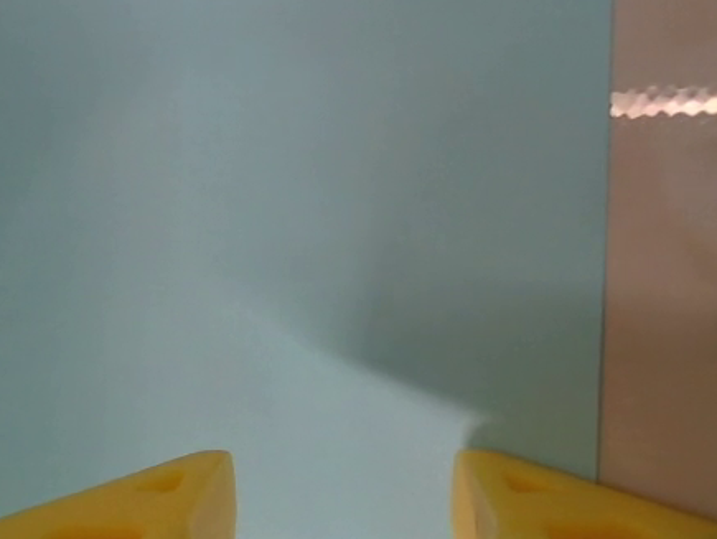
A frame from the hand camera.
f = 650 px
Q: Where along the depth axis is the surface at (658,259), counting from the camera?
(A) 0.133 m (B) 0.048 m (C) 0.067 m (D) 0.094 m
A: C
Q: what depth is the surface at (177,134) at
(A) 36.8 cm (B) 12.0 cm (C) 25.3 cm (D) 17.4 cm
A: B
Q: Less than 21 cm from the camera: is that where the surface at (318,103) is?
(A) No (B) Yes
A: B
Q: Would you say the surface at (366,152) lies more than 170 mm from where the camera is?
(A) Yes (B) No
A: B
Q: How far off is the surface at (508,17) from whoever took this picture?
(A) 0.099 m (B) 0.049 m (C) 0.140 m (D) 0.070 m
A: D
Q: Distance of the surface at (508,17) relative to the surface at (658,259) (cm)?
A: 3.1 cm
